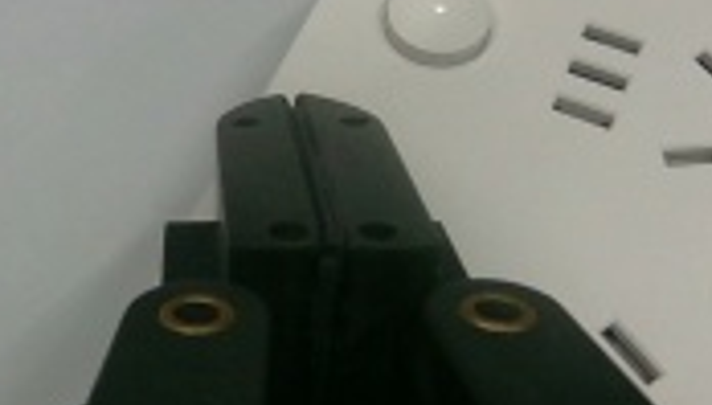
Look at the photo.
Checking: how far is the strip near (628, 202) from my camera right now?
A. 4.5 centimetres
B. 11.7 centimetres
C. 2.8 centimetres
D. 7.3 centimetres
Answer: B. 11.7 centimetres
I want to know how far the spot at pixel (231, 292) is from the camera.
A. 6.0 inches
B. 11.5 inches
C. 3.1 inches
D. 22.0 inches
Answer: C. 3.1 inches
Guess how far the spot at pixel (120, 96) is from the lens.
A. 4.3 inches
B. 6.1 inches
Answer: B. 6.1 inches
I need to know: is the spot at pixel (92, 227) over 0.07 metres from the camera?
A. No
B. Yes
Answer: B. Yes
